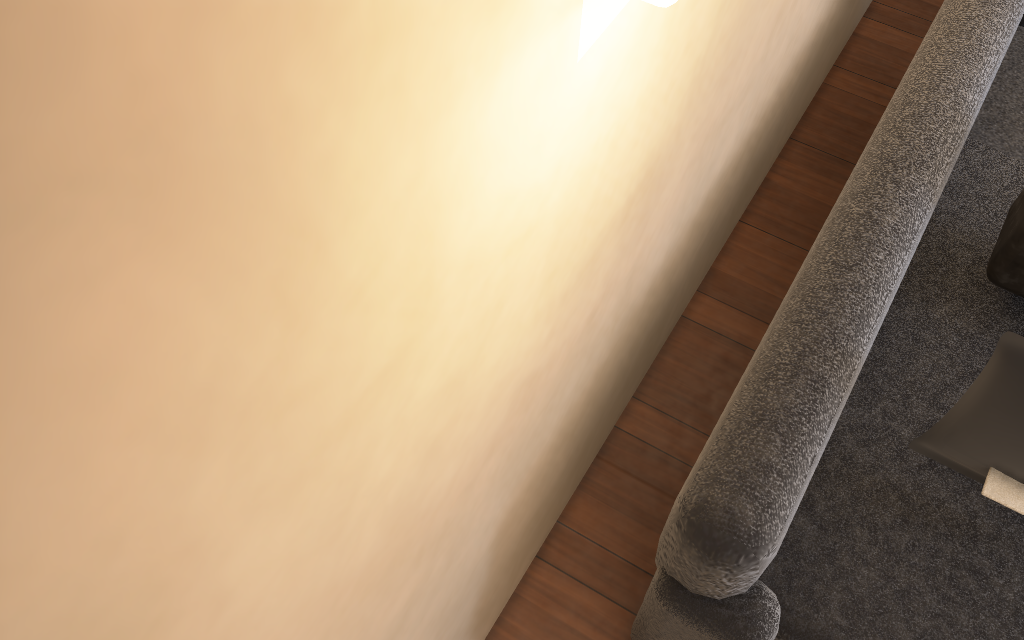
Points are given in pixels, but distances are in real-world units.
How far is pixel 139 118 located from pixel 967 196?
117.88 inches

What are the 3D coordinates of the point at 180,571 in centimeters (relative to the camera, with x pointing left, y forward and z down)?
(30.7, 85.5, 23.3)

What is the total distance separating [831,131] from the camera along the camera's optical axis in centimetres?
384.8

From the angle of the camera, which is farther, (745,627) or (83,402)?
(745,627)

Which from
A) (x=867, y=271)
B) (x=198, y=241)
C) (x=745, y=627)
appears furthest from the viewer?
(x=867, y=271)

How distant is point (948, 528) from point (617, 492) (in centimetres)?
97.3

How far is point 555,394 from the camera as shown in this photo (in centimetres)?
199.6

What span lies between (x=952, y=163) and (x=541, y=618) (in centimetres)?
175.0

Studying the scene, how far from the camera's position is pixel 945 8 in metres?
2.909

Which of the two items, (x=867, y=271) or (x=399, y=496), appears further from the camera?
(x=867, y=271)

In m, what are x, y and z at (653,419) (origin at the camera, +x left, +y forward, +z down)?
(-0.474, 3.095, 0.333)

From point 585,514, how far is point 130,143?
98.53 inches

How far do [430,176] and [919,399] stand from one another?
207.7 cm

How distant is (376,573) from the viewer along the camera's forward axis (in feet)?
4.647

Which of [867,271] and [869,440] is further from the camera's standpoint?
[869,440]

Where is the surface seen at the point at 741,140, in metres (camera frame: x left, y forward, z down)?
(-0.671, 2.702, -0.525)

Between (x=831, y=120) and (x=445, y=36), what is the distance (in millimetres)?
3403

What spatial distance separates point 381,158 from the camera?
2.743 ft

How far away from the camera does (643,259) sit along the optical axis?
7.179 ft

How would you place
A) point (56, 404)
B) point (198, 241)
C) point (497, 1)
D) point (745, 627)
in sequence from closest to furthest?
1. point (56, 404)
2. point (198, 241)
3. point (497, 1)
4. point (745, 627)

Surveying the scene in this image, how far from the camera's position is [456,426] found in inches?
56.62

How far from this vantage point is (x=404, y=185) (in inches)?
35.50

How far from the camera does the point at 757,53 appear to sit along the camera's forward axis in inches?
89.97
